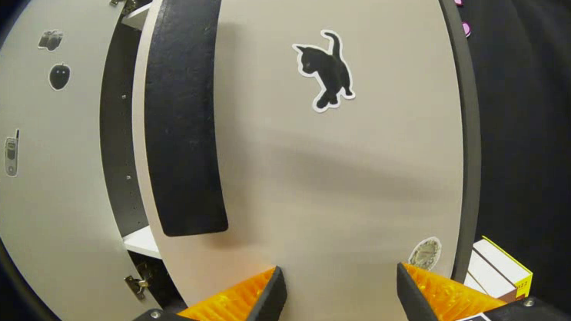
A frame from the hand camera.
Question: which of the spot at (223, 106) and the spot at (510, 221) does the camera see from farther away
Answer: the spot at (510, 221)

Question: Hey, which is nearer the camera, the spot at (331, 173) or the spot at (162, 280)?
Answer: the spot at (331, 173)

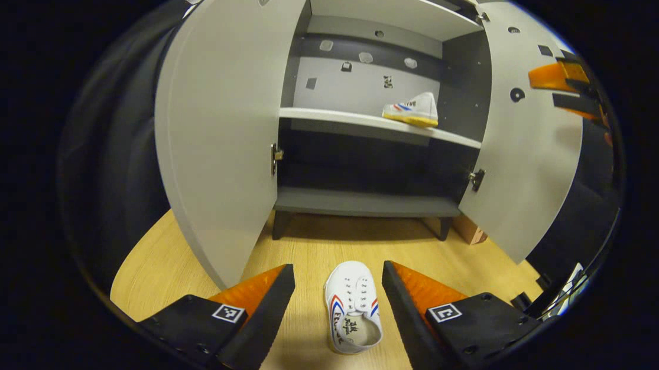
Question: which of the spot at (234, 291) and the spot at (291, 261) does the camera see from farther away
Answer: the spot at (291, 261)

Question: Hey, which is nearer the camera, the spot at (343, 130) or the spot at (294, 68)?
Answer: the spot at (294, 68)

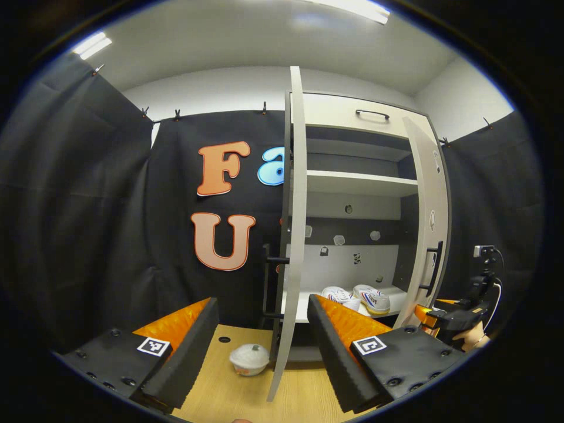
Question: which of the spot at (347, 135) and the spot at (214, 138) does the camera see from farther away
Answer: the spot at (214, 138)

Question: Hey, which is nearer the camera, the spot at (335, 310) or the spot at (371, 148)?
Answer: the spot at (335, 310)

